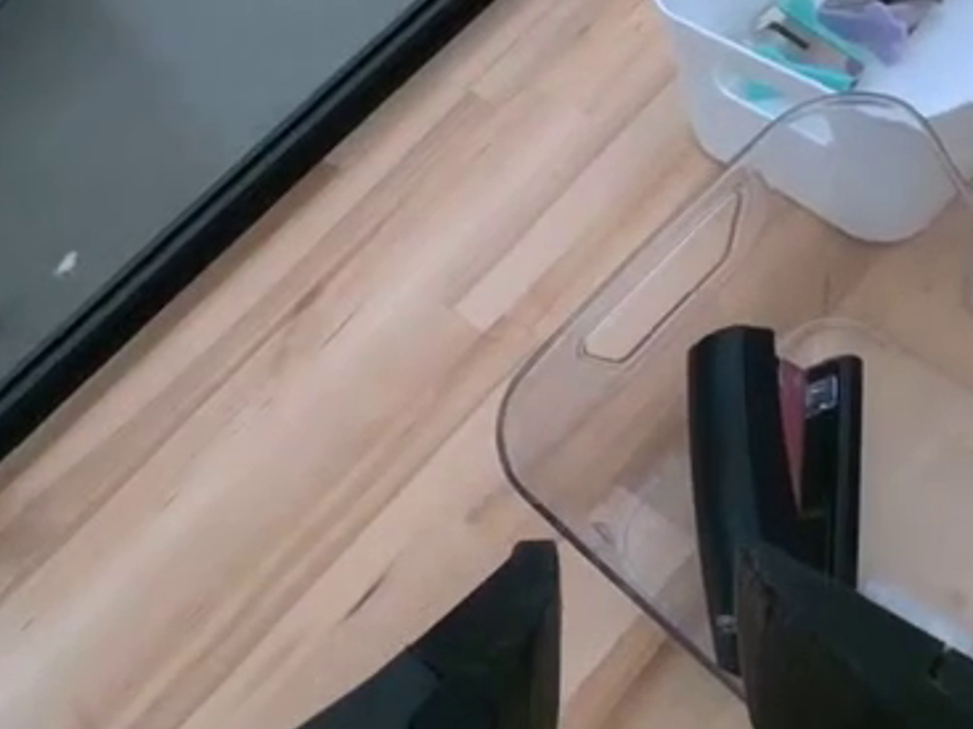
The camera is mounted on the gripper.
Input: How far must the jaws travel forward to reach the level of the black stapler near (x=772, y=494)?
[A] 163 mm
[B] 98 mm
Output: [A] 163 mm
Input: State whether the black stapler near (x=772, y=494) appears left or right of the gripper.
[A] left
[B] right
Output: [B] right
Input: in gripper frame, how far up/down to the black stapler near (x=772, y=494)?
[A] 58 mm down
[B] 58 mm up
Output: [A] 58 mm down
